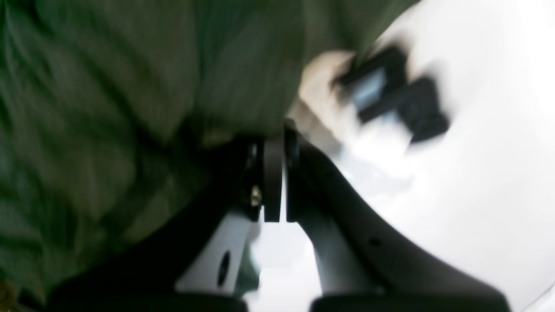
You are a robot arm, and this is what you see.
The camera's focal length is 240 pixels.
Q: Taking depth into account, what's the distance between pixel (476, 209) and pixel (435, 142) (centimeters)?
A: 7.7 centimeters or so.
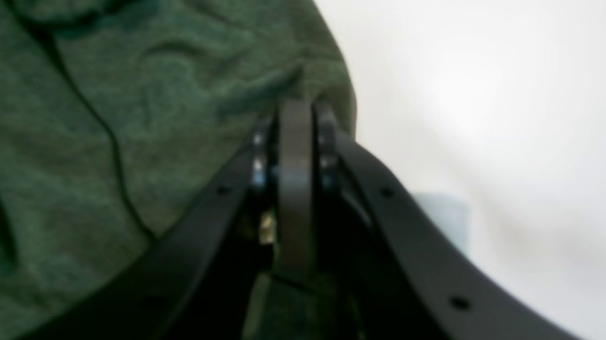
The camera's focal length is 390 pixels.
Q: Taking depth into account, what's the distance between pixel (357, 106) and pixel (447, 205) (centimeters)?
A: 5.0 centimeters or so.
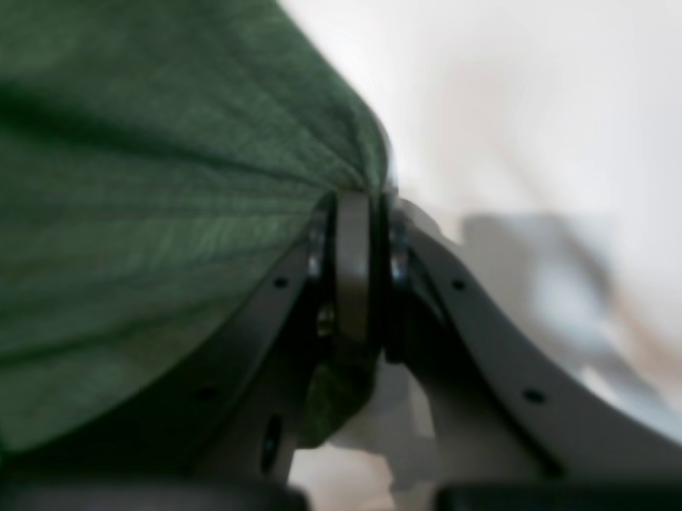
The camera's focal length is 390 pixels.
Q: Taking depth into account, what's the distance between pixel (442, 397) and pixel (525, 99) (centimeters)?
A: 8.0 centimeters or so.
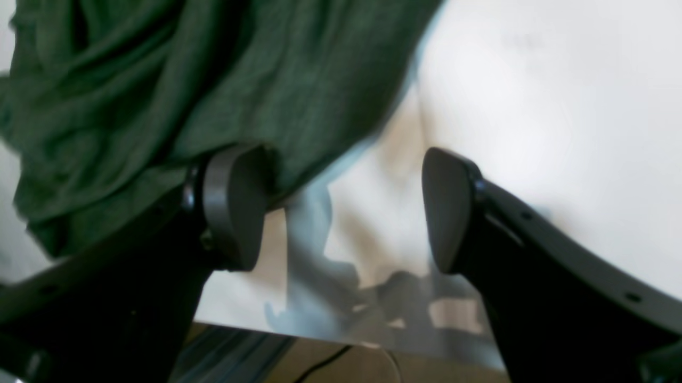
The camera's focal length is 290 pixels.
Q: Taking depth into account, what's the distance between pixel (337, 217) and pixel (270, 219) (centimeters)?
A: 3.7 centimeters or so.
